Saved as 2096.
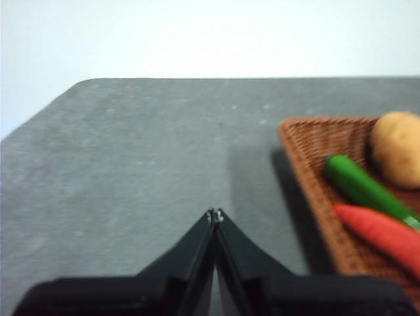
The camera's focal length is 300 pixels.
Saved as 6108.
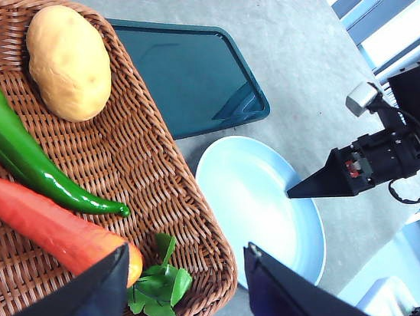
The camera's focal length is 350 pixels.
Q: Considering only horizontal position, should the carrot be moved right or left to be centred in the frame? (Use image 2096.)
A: left
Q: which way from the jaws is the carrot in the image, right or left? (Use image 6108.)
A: left
